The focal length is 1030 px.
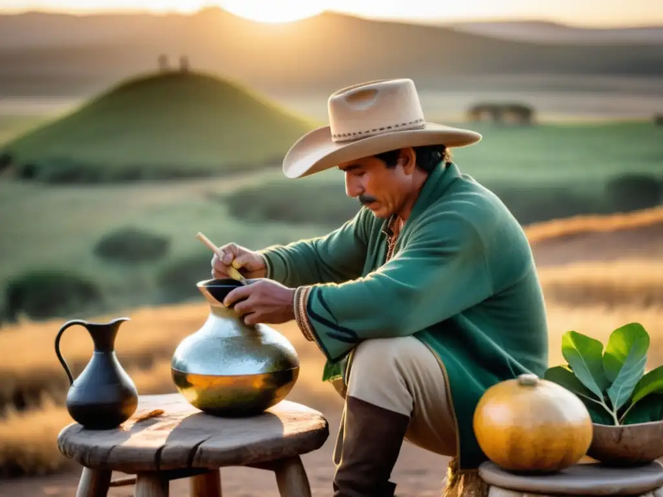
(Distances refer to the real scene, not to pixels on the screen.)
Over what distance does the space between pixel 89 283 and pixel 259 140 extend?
6.75 feet

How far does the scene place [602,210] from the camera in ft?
27.8

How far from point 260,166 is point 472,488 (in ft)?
19.4

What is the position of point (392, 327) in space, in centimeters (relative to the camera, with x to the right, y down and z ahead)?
(16, 21, 269)

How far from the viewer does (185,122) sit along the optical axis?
8.80 metres

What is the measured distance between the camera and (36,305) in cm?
729

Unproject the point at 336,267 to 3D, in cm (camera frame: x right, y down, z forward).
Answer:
(2, 7, 356)

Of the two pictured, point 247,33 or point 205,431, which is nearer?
point 205,431

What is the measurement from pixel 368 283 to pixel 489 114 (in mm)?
6140

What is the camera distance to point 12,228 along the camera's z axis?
7.57 metres

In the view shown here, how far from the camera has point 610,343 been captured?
2865 millimetres

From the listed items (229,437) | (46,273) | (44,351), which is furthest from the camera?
(46,273)

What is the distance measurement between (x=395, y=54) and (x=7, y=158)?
3223mm

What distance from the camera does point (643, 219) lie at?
332 inches

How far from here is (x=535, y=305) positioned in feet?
9.80

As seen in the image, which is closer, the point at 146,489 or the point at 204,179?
the point at 146,489

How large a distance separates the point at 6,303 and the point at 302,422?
4883mm

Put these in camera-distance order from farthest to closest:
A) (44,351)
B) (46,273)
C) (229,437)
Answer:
(46,273) > (44,351) > (229,437)

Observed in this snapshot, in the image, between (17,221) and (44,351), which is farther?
(17,221)

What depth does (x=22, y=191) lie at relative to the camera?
782cm

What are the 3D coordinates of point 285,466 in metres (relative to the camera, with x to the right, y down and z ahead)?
(-0.13, 0.59, 2.80)

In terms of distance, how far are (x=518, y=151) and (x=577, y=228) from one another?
0.80m

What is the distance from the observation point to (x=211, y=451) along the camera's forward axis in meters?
2.61
